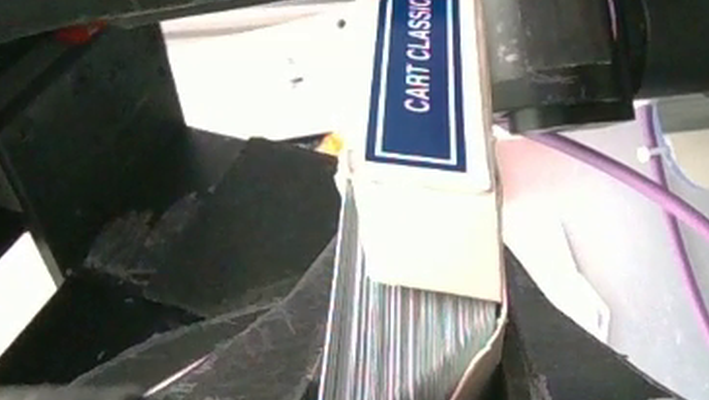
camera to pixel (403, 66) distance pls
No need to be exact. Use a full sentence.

The distance between the lens and pixel (403, 66) is 0.11 m.

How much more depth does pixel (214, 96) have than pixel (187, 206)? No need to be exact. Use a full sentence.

Pixel (214, 96) sits deeper in the scene than pixel (187, 206), by 0.19 m.

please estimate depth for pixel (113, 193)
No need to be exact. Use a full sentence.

From where the picture was taken, pixel (113, 193) is about 0.19 m away.

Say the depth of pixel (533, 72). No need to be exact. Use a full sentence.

The camera sees pixel (533, 72) at a depth of 0.32 m.

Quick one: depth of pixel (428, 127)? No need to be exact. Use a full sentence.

As far as I can tell, pixel (428, 127) is 0.10 m from the camera.

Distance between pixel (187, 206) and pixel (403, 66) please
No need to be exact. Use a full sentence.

The real-world distance between pixel (187, 206) and pixel (403, 66) is approximately 0.10 m.

